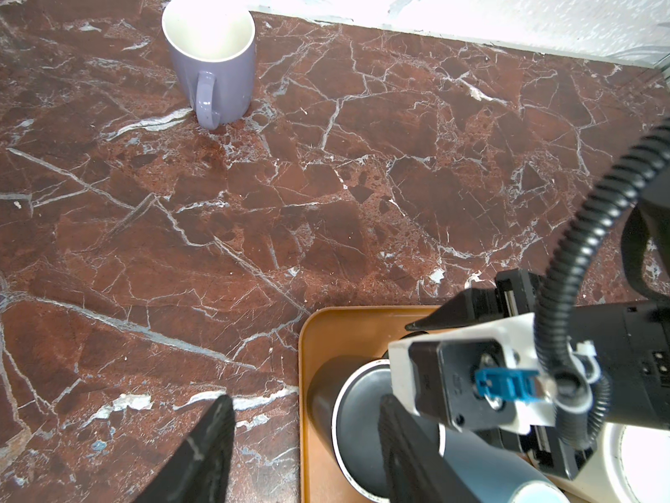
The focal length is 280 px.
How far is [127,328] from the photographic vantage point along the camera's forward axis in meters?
0.25

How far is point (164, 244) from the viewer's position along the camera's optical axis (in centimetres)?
27.6

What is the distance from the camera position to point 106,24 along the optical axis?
1.070 feet

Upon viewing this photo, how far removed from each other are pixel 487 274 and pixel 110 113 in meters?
0.48

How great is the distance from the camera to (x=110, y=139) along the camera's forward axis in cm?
29.0

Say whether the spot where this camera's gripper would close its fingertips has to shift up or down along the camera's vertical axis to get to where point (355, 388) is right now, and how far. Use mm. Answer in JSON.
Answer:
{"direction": "down", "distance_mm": 36}

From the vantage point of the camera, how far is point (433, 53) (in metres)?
0.46

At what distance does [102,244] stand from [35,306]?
0.07 metres

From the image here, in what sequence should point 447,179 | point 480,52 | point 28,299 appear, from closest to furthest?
point 28,299 < point 447,179 < point 480,52

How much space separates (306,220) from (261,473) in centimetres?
23.4

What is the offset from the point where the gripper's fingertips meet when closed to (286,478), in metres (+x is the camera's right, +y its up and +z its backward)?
(-0.034, -0.140, -0.157)

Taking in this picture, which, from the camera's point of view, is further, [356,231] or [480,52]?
[480,52]

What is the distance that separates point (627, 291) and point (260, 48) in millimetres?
587

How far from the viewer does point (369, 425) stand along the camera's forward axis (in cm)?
19.1

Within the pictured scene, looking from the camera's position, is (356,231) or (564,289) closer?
(564,289)

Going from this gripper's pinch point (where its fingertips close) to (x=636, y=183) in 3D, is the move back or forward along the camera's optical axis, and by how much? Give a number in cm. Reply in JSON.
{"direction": "back", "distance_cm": 1.7}

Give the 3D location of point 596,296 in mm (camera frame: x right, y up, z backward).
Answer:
(339, -55, -406)

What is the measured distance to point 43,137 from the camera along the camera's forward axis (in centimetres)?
27.1

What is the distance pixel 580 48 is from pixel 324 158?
58.8 cm

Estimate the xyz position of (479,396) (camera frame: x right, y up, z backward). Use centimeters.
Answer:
(6.2, -5.9, -13.0)

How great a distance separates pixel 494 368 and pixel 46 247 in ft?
1.21

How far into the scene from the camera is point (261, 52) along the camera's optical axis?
1.237 feet

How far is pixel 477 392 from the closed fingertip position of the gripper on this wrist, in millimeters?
80

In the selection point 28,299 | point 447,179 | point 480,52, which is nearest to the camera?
point 28,299

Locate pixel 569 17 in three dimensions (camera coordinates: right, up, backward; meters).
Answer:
(0.401, 0.377, -0.529)

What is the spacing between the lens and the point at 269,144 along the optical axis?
340 mm
